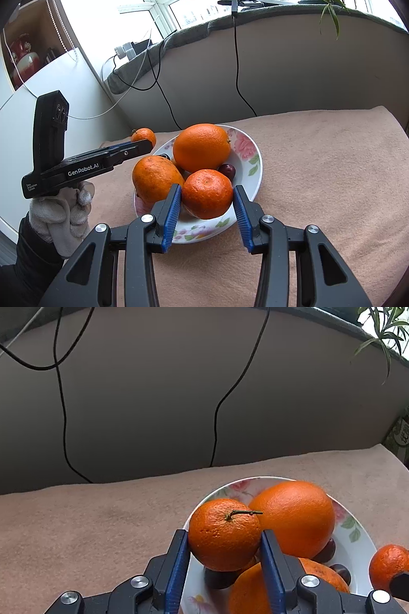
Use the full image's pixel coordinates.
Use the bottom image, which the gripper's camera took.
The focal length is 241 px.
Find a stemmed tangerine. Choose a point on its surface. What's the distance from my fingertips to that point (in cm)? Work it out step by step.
Where the fingertips would meet: pixel (224, 537), depth ≈ 13.1 cm
Stemmed tangerine: pixel (224, 539), depth ≈ 10.2 cm
Forward = object depth − fingertip depth = 10.2 − 13.1 = -2.9 cm
Right of the fingertips ≈ 0.0 cm
Down from the fingertips ≈ -0.6 cm
Straight-line distance = √(forward² + right² + down²) = √((-2.9)² + 0.0² + (-0.6)²) = 3.0 cm
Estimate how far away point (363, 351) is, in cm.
39.8
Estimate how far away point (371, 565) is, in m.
0.136
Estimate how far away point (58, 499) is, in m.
0.182
